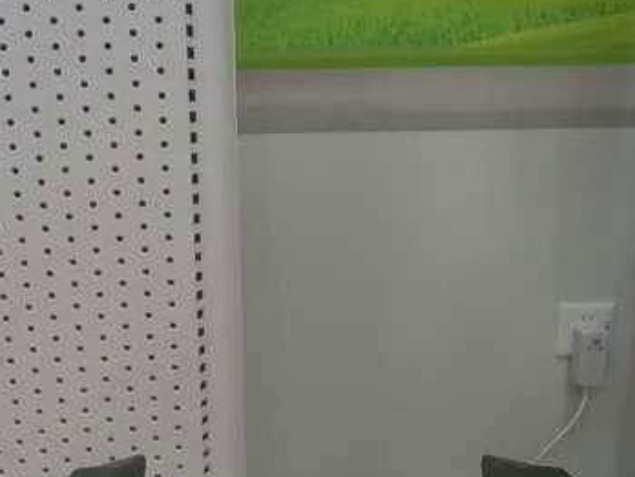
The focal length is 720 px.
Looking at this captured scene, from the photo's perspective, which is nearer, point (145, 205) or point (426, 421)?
point (145, 205)

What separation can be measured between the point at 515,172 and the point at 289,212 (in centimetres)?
33.1

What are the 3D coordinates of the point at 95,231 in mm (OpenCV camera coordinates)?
(-155, -5, 496)

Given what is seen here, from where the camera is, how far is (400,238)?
1062 mm

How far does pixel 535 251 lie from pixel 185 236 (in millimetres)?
713

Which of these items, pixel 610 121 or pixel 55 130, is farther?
pixel 610 121

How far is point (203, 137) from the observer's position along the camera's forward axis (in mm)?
502

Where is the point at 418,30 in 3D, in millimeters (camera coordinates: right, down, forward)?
(137, -281, 1014)

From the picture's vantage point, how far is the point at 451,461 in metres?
1.13

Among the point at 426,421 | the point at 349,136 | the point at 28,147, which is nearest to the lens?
the point at 28,147

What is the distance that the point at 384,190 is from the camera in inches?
41.28

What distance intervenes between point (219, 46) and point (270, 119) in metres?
0.52

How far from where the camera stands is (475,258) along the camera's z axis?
3.535 ft

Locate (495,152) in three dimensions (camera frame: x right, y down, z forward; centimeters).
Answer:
(25.3, -12.0, 105.2)

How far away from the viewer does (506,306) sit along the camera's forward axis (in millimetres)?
1094

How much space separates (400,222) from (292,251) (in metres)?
0.16

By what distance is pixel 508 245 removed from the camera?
1078 mm

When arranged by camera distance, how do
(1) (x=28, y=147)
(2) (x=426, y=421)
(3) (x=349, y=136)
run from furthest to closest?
1. (2) (x=426, y=421)
2. (3) (x=349, y=136)
3. (1) (x=28, y=147)

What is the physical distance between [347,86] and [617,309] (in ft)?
1.74

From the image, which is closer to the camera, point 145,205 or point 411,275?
point 145,205

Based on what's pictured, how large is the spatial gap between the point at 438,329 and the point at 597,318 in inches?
9.49

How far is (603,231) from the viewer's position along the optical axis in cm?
108.6

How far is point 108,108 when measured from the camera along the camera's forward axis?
484mm
